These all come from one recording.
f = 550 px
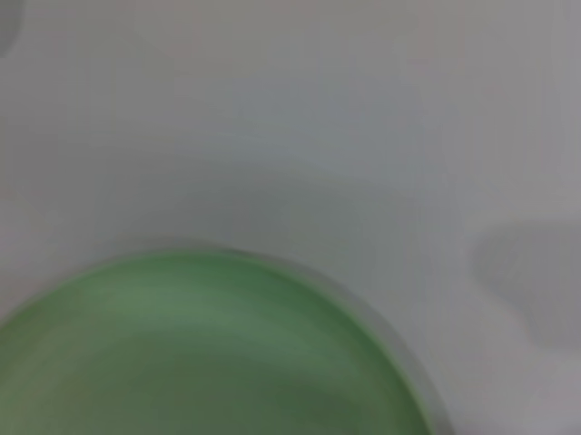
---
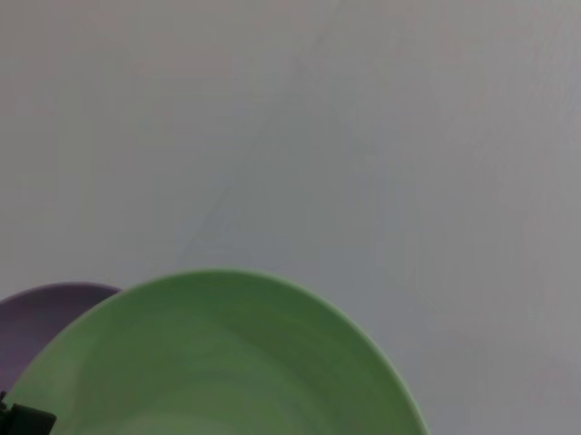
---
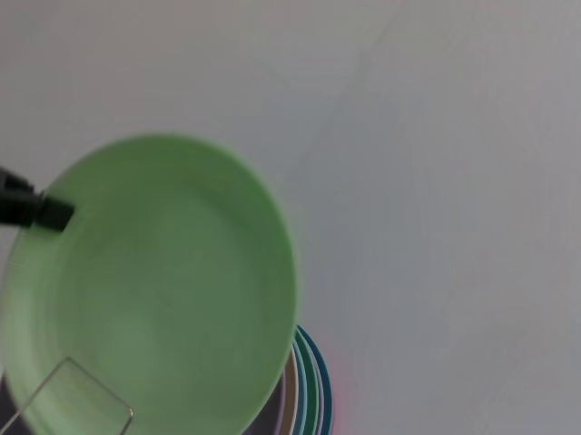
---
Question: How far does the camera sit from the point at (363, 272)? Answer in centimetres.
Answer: 57.9

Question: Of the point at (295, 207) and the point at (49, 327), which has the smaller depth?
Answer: point at (49, 327)

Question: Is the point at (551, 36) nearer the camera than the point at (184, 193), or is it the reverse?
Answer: point at (184, 193)

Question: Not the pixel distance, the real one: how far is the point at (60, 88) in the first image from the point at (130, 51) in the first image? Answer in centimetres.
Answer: 4.1

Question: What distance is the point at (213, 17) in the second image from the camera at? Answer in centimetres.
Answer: 67.8

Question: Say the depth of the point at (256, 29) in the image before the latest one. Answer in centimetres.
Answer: 67.2

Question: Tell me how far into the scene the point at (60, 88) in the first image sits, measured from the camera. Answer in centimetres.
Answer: 29.1

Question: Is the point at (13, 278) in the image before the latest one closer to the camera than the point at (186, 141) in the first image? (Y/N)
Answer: N

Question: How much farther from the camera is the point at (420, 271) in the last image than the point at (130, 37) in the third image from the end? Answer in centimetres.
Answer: 26.8

